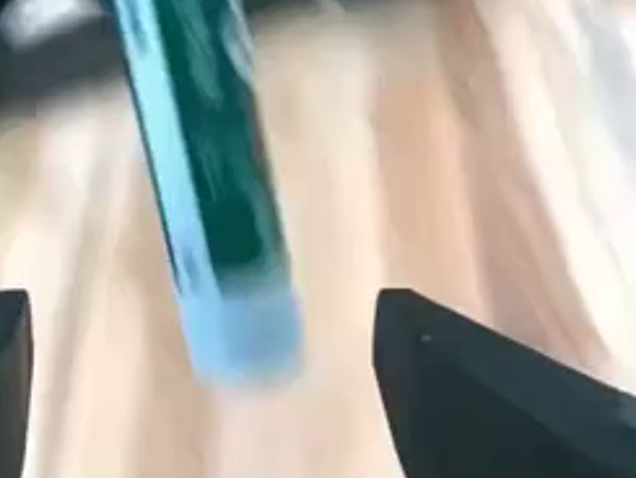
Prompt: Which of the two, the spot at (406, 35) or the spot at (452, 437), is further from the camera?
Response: the spot at (406, 35)

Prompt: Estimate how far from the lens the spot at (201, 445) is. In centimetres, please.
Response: 40.4 centimeters, roughly.

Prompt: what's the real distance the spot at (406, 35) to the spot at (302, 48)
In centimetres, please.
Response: Estimated: 6.8 centimeters.

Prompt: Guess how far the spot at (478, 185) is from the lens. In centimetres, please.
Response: 43.5 centimeters, roughly.

